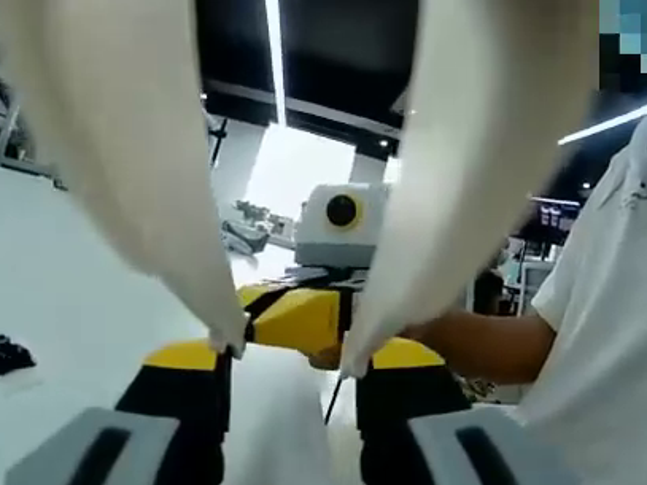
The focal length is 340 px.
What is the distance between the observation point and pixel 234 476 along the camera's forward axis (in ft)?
0.44

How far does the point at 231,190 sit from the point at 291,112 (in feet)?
5.00

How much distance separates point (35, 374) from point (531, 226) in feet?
10.26

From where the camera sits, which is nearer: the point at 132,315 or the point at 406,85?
the point at 132,315

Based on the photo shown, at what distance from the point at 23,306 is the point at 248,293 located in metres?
0.20

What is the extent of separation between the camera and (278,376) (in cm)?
27.6

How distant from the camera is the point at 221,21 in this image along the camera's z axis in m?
3.01

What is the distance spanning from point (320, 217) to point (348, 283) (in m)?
0.06

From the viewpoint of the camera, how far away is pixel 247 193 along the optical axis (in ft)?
15.77

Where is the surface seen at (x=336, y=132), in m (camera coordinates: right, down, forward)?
(0.216, -1.713, 5.093)

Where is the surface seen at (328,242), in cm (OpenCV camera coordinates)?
(0.3, 0.0, 24.1)

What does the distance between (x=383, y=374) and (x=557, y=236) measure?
3.04 m

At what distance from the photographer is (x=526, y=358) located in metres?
0.36

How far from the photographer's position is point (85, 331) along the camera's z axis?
0.21m

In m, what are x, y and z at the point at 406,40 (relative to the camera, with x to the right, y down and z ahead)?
(0.881, -1.976, 2.862)

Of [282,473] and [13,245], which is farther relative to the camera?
[13,245]

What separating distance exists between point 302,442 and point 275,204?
15.675 feet

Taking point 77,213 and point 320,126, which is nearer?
point 77,213

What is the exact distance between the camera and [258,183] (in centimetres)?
485.1

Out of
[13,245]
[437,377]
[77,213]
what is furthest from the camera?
[77,213]

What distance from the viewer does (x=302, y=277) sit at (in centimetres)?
22.0

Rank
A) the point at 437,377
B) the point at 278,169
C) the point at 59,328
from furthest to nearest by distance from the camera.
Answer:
the point at 278,169
the point at 59,328
the point at 437,377

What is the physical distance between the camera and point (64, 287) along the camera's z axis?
0.26 metres
